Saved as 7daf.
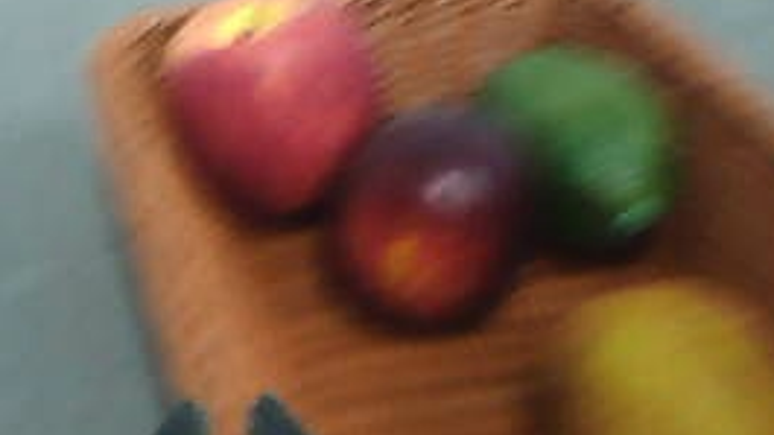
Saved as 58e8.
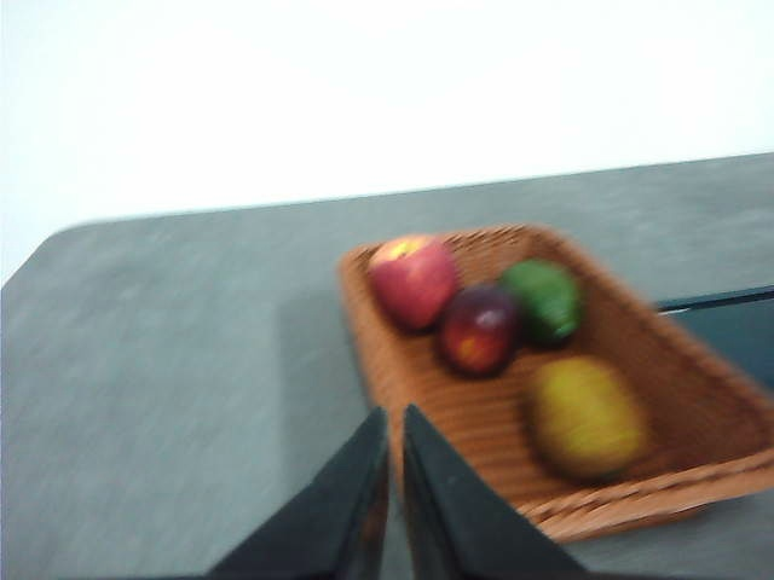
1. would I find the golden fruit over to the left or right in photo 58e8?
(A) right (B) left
A
